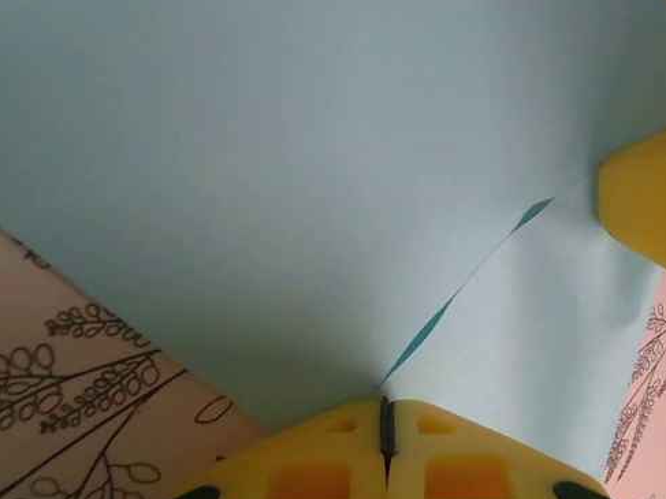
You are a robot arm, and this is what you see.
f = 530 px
* **depth reading for point column 607, row 111 (inches):** 4
* **depth reading for point column 349, row 97 (inches):** 3
* **point column 627, row 323 range from camera (inches):** 5
* **point column 126, row 436 distance to camera (inches):** 3
* **lens-to-point column 241, row 58 distance (inches):** 3
* **3D dist point column 607, row 111 to point column 627, row 323 (inches):** 2
* **farther of point column 300, row 382 and point column 100, row 79:** point column 300, row 382
